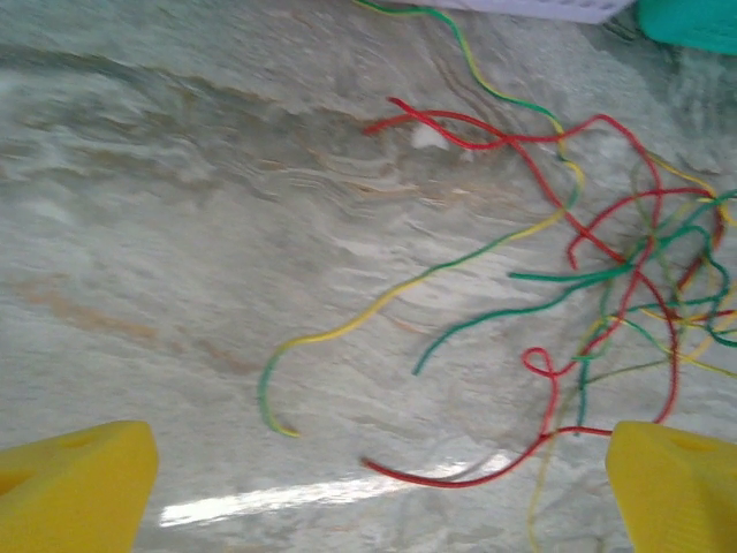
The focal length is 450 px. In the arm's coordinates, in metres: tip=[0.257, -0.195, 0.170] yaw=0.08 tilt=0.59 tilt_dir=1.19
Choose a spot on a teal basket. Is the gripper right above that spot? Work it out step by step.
Teal basket: at (697, 23)
Spot straight below the gripper: (298, 363)
Gap right in the image ~ 0.235 m
Gap up in the image ~ 0.204 m
Image right, in the arm's axes = (cos(yaw), sin(yaw)) = (cos(0.08), sin(0.08)) = (0.997, 0.080)
Image up, in the arm's axes = (-sin(yaw), cos(yaw)) = (-0.080, 0.997)
Move = gap right * image right + gap up * image up = 0.235 * (0.997, 0.080) + 0.204 * (-0.080, 0.997) = (0.218, 0.222) m
New position = tip + move = (0.257, -0.195) + (0.218, 0.222) = (0.475, 0.027) m
Length of the move = sqrt(0.218**2 + 0.222**2) = 0.311 m
Lined up (within 0.02 m)? 0.311 >= 0.02, so no
